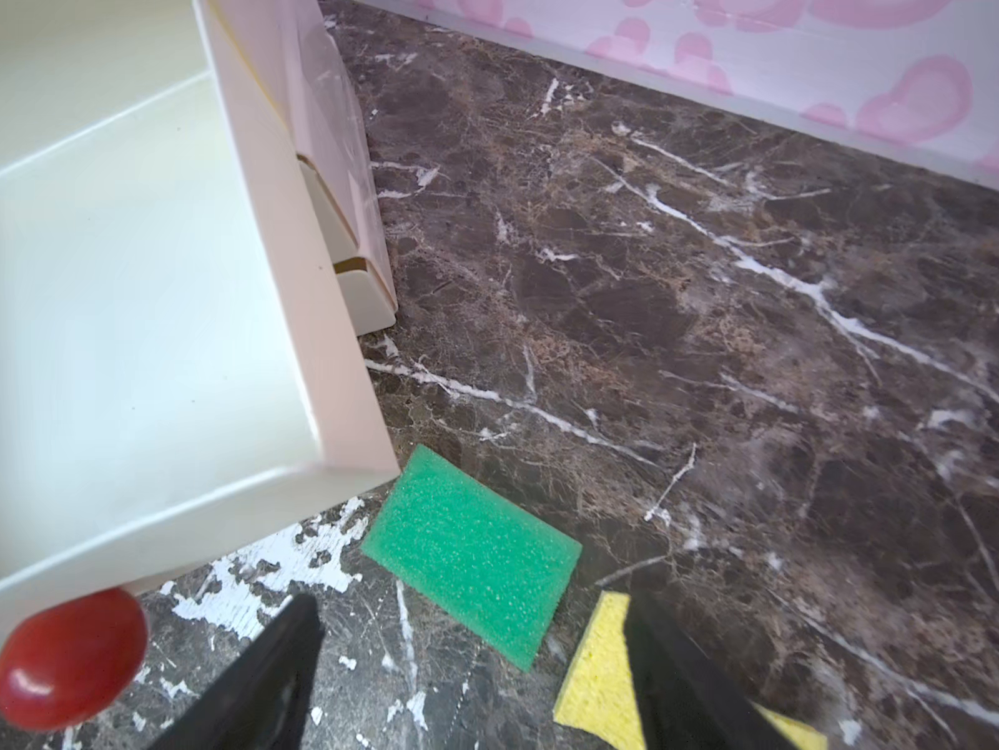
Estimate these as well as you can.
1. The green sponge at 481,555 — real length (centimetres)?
Roughly 11.3 centimetres.
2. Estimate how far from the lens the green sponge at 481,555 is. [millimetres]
Roughly 243 millimetres.
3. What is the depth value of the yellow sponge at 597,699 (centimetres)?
Roughly 21.1 centimetres.
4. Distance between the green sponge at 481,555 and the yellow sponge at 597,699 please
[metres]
Roughly 0.086 metres.
